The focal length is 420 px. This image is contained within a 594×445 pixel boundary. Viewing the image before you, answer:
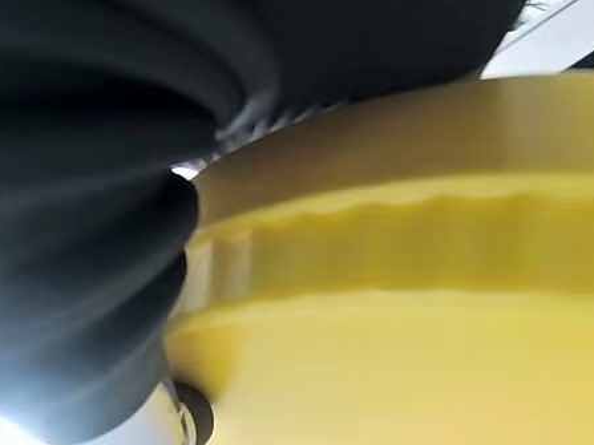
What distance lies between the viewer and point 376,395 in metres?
0.109

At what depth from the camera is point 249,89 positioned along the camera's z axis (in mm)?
77

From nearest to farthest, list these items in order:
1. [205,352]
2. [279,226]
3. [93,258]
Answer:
[93,258] < [279,226] < [205,352]

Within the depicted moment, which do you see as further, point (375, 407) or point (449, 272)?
point (375, 407)

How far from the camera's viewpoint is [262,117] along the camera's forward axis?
0.086 m

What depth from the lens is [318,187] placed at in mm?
78

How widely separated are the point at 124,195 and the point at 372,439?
4.16 inches

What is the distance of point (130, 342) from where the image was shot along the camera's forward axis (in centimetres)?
7.1

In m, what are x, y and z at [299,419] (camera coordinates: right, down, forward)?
(0.001, 0.061, 0.125)

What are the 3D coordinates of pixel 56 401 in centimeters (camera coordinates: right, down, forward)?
(-4.2, 3.1, 6.7)

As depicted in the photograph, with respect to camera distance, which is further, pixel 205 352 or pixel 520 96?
pixel 205 352

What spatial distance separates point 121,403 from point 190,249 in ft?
0.115

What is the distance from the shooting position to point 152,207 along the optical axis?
0.067 metres

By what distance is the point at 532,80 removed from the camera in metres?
0.076

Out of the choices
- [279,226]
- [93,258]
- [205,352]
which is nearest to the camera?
[93,258]

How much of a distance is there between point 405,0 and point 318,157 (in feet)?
0.091

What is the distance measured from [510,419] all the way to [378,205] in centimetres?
7.1

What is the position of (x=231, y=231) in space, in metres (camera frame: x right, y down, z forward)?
(-0.013, 0.002, 0.084)

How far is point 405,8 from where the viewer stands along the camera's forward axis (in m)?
0.075

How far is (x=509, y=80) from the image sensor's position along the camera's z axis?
0.256ft

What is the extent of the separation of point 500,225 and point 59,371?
75 mm

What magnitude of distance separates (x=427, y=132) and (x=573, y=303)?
0.036 m

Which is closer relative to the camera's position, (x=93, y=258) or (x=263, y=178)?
(x=93, y=258)
